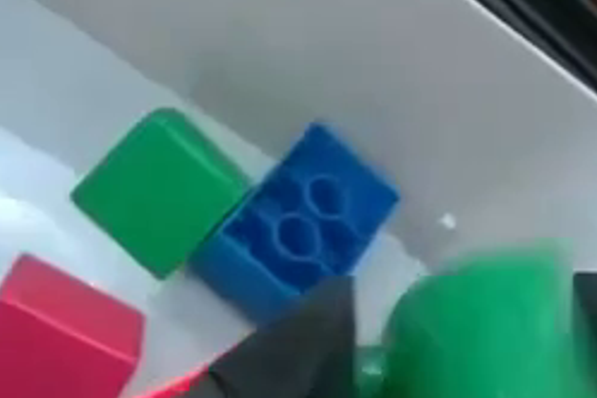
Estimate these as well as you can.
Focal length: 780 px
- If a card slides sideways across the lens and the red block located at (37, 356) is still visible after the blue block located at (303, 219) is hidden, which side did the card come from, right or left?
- right
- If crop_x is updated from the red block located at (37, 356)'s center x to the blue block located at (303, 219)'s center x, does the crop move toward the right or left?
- right
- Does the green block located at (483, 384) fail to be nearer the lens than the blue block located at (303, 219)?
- no
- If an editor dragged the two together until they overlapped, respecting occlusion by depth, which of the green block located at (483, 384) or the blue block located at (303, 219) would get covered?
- the blue block
